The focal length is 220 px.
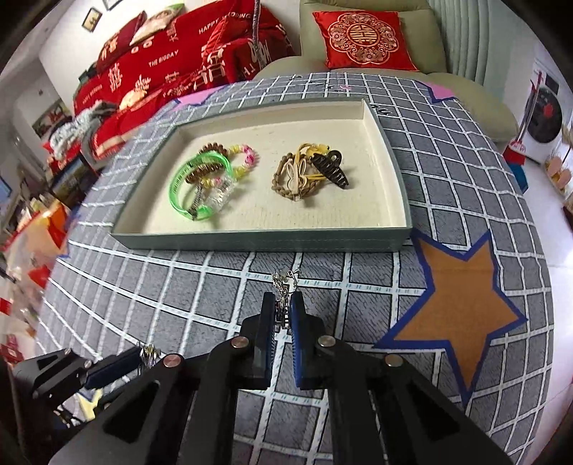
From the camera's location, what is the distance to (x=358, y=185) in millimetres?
195

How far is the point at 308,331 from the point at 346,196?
141mm

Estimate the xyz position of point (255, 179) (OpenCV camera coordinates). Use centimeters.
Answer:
(-2.6, -6.8, 22.2)

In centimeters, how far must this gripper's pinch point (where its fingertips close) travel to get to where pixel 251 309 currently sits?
4.0

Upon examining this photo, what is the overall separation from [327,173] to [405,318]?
138 millimetres

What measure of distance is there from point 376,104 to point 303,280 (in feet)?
1.00

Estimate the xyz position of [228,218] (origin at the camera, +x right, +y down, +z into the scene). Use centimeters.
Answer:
(-4.9, -2.5, 20.4)

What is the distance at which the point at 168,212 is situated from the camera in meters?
0.23

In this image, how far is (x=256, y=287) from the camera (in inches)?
6.58

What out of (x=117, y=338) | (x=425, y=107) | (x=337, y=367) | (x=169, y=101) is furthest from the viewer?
(x=169, y=101)

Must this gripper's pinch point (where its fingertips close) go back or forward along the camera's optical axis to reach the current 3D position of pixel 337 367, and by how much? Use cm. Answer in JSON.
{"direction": "back", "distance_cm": 6.7}

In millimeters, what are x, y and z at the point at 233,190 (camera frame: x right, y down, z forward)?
(-48, -55, 220)

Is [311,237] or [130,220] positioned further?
[130,220]

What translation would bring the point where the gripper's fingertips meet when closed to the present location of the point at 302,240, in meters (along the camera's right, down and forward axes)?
(0.014, -0.039, 0.027)

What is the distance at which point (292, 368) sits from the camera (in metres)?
0.13

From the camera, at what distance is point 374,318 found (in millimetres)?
138

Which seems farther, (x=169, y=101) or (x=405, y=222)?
(x=169, y=101)

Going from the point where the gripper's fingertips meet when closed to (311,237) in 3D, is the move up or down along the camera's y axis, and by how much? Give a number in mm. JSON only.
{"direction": "up", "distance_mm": 41}

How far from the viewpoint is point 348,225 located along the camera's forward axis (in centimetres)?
17.6

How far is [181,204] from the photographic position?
9.03 inches

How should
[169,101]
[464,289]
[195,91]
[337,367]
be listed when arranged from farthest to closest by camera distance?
1. [169,101]
2. [195,91]
3. [464,289]
4. [337,367]

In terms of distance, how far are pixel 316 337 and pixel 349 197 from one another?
0.14m

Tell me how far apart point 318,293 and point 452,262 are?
0.12m

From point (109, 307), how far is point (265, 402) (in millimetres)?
196

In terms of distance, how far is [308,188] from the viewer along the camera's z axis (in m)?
0.20

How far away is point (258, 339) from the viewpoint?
7.9 cm
